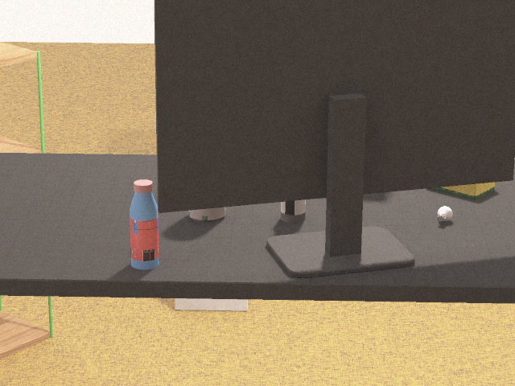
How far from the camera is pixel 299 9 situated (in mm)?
2248

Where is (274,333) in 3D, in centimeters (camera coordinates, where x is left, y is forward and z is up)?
(-4.8, 395.9, -38.7)

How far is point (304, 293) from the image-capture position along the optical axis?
2304 mm

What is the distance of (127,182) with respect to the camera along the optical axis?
108.03 inches

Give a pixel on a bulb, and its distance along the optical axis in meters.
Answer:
(444,214), 2.546 meters

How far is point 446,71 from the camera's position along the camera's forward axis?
235.4 centimetres

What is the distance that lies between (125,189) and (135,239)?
1.274 ft

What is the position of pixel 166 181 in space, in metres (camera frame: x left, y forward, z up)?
(0.145, 2.283, 0.019)

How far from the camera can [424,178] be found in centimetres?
240.9

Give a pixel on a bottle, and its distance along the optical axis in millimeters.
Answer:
[144,227], 2323 millimeters

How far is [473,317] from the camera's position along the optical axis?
4066 mm

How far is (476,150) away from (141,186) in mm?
569

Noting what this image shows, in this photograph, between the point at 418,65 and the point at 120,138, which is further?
the point at 120,138

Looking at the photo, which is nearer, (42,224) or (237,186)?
(237,186)

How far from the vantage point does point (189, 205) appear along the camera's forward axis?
2.308 meters

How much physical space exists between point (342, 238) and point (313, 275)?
94 millimetres

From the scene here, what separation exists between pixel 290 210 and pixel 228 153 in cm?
28.4

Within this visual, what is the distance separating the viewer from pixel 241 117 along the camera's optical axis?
2281 millimetres

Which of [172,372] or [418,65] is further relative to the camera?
[172,372]
